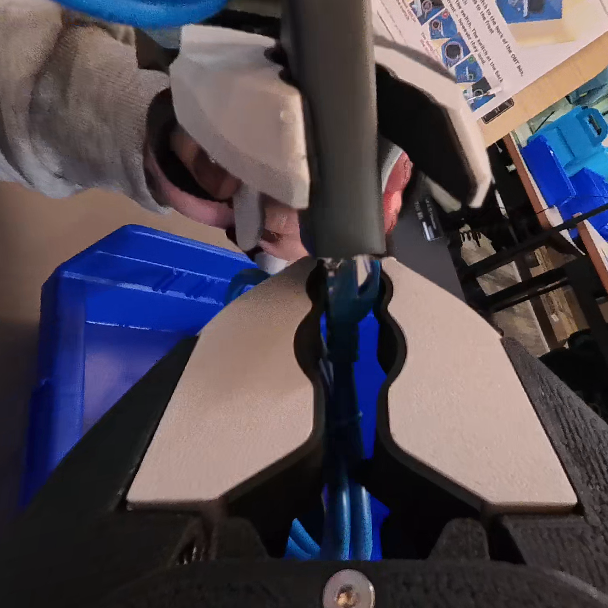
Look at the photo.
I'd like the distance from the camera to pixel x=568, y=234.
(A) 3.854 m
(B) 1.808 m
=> B
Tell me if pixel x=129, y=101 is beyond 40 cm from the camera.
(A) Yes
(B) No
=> B
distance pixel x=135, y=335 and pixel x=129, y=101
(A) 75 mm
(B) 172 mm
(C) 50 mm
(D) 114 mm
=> B
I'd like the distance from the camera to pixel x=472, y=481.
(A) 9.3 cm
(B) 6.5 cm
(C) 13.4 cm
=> B
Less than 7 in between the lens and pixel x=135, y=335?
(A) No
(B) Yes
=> A
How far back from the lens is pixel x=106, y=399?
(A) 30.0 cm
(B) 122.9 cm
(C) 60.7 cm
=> A
